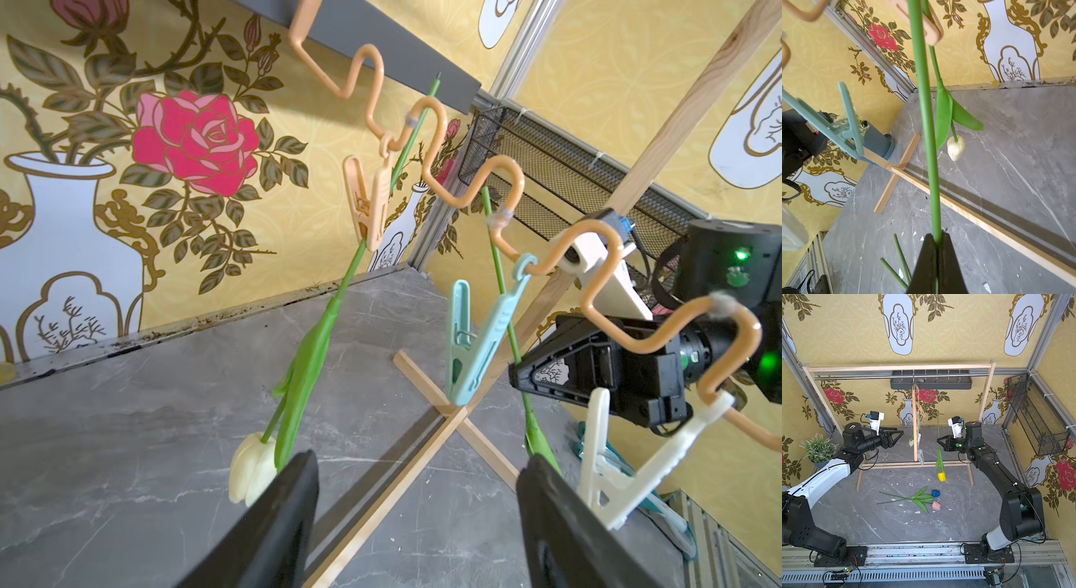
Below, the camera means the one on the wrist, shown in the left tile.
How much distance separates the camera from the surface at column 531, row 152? 26 inches
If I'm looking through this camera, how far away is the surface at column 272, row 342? 20 inches
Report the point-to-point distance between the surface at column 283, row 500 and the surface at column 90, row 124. 14 inches
